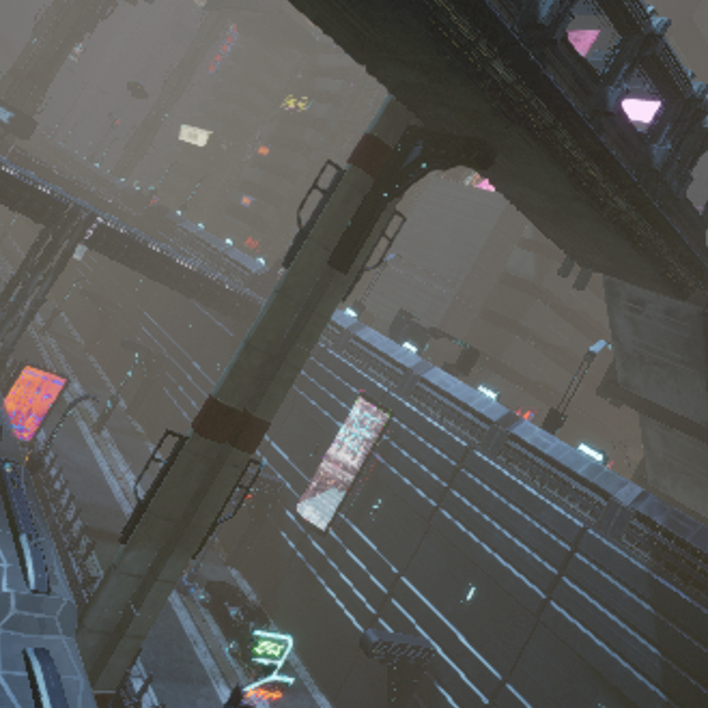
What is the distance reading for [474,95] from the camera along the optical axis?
609 inches

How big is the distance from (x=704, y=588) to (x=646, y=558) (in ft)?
7.64

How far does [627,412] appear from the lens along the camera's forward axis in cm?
6346

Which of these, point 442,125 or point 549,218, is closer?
point 442,125

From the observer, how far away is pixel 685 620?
889 inches

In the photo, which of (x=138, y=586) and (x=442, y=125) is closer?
(x=442, y=125)

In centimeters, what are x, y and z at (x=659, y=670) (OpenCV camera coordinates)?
(937, 942, 2268)

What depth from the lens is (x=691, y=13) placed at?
1835 inches

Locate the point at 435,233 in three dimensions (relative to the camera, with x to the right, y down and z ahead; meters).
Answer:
(6.38, -9.64, 52.61)

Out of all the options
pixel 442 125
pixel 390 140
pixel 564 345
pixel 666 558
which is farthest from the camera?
pixel 564 345

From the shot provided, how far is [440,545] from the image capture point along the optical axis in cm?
2984

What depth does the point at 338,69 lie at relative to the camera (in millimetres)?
69955

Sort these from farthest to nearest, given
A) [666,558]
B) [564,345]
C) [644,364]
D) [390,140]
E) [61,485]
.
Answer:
[564,345] → [61,485] → [644,364] → [666,558] → [390,140]

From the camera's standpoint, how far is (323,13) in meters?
15.5

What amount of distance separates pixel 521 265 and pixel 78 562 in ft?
114

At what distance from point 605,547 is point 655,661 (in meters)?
3.55

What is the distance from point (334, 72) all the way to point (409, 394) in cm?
4866

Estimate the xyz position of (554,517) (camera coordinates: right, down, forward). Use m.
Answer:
(7.41, 5.79, 26.56)

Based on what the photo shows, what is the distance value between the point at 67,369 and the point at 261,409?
36.7 metres

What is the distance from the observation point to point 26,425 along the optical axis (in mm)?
38162

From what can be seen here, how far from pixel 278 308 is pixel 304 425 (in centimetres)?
1879

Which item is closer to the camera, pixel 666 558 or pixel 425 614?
pixel 666 558

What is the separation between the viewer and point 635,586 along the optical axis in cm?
2388
